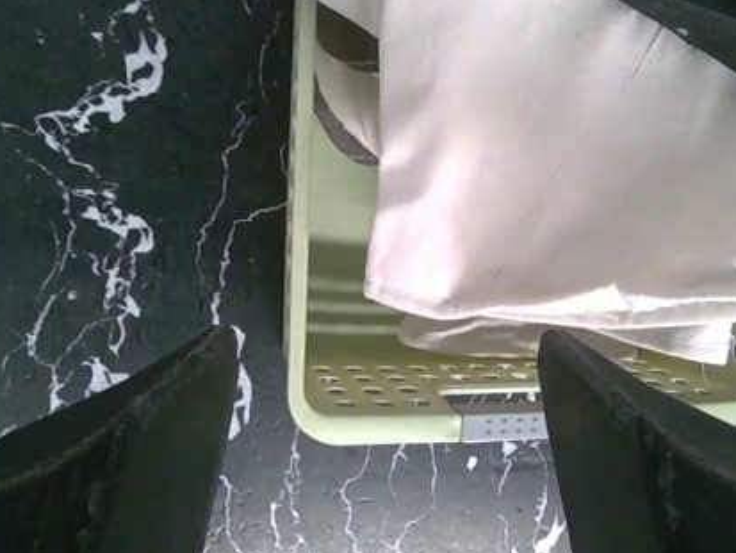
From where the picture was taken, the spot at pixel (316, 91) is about 0.29 metres away.
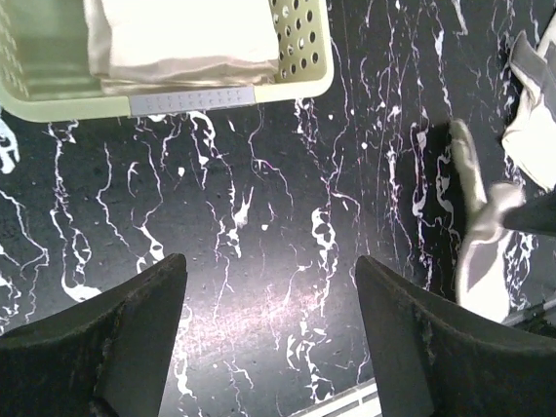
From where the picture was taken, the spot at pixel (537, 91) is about 0.50 metres away.
